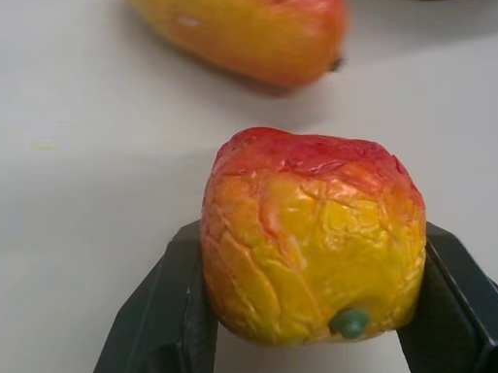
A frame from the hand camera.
### How far should the jaws open to grab the mango at column 313, row 238? Tell me briefly.
It measures about 1.6 inches.

### Can you tell how far the mango at column 313, row 238 is from the camera? Tell me briefly.
Depth: 2.5 inches.

